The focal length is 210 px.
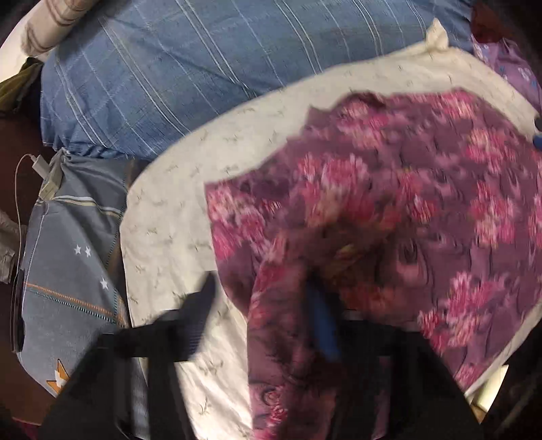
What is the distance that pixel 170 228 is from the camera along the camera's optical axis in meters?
0.279

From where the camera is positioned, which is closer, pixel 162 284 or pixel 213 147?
pixel 162 284

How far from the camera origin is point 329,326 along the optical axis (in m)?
0.070

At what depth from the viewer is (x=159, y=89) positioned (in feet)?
0.882

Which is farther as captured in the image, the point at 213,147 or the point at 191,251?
the point at 213,147

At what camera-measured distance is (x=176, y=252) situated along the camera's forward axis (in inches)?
10.11

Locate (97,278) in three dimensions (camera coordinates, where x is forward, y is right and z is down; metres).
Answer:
(0.269, -0.287, 0.097)

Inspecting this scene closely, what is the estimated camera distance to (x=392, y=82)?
262 mm

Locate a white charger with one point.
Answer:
[42, 166]

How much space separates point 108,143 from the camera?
299 mm

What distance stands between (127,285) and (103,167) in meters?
0.244

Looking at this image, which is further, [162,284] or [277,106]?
[277,106]

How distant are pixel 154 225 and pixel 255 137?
205 millimetres

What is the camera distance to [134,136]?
0.307m

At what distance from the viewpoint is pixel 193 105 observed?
11.84 inches

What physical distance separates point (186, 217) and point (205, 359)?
0.602 ft

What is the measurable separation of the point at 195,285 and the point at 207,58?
13.44 inches

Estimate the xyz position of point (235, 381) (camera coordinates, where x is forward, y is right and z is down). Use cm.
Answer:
(14.9, -2.4, 14.6)
